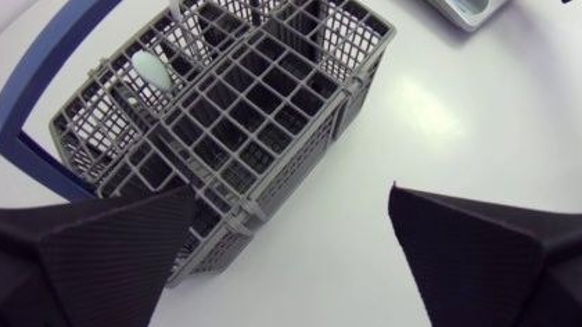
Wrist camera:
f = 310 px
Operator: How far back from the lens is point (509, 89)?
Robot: 0.312 m
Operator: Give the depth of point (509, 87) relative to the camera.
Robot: 0.312 m
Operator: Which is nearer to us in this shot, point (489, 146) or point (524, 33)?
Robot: Point (489, 146)
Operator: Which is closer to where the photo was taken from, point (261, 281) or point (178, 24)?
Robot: Point (178, 24)
